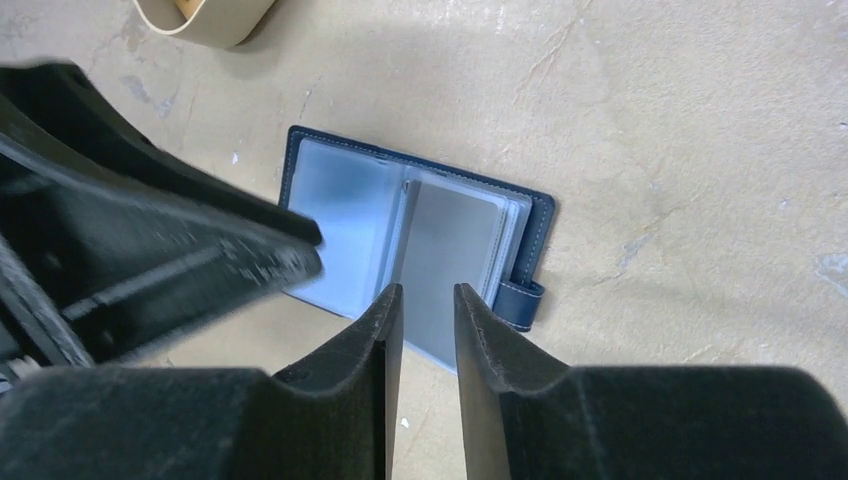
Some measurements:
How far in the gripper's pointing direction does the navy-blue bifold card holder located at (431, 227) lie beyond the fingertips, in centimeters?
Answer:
6.3 centimeters.
